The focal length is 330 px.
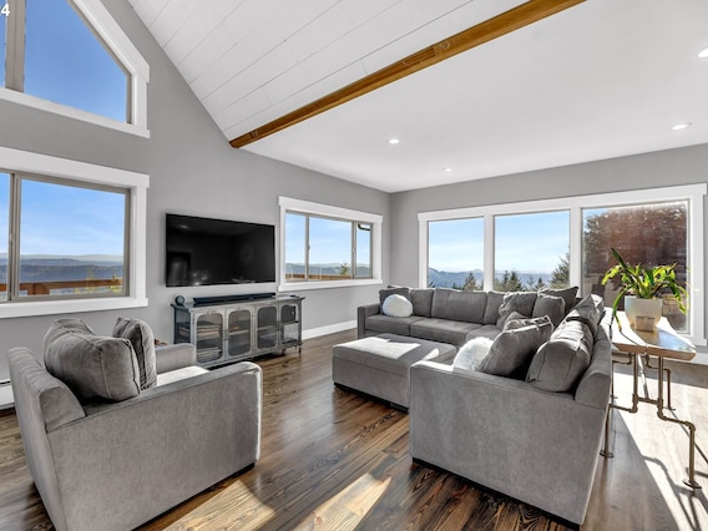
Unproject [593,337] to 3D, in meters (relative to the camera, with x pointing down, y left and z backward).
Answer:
(0.43, -1.45, -2.04)

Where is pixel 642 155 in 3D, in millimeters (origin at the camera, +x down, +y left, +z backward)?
(-1422, -3716, -4347)

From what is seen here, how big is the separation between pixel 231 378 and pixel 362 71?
2.47 metres

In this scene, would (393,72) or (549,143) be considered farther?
(549,143)

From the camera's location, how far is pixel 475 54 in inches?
95.2

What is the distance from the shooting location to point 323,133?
12.6 feet

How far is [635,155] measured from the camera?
4.39 meters

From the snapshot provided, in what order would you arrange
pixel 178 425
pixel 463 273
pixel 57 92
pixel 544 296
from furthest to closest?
pixel 463 273, pixel 544 296, pixel 57 92, pixel 178 425

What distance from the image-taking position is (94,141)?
3020 mm

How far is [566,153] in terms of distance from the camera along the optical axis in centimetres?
437

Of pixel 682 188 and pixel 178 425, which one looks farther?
pixel 682 188

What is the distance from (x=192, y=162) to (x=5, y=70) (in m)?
1.52

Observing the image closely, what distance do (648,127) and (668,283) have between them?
2241 mm

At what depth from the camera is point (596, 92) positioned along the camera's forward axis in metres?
2.86

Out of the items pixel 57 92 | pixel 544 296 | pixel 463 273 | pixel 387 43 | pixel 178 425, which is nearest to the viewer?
pixel 178 425

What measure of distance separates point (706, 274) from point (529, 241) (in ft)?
6.53

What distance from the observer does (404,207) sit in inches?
262

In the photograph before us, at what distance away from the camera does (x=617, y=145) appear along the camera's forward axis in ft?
13.3

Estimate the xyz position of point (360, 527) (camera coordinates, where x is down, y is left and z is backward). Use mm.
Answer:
(1182, -30, -1509)

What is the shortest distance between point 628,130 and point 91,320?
571 centimetres

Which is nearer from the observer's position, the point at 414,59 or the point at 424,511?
the point at 424,511

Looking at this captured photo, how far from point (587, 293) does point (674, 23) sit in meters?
3.62

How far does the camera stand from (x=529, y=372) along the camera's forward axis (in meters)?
1.67
